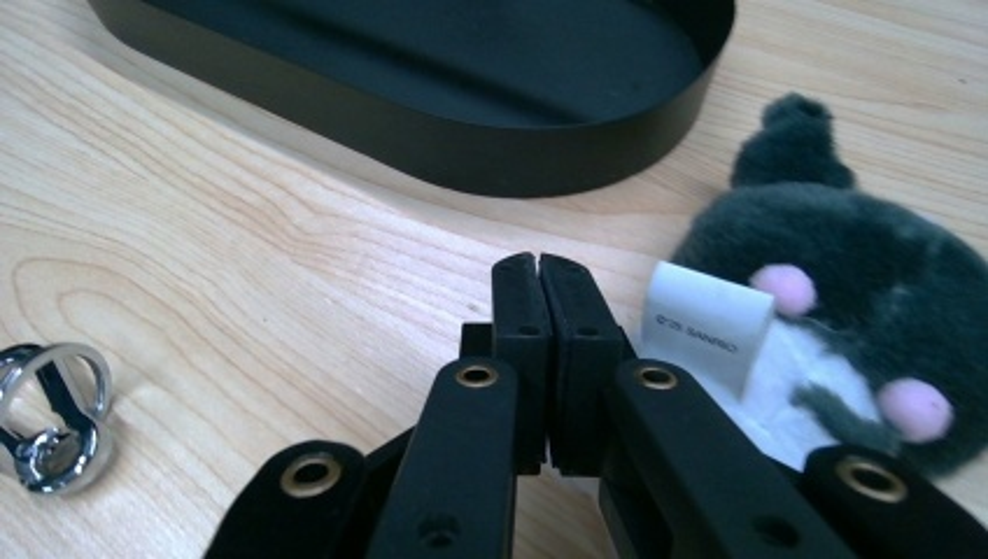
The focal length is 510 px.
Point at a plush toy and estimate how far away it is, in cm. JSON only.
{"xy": [877, 282], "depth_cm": 11.6}
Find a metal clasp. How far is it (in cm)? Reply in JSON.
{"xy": [52, 460], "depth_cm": 11.5}
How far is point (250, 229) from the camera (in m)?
0.162
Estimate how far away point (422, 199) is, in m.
0.169
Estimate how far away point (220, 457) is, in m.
0.123
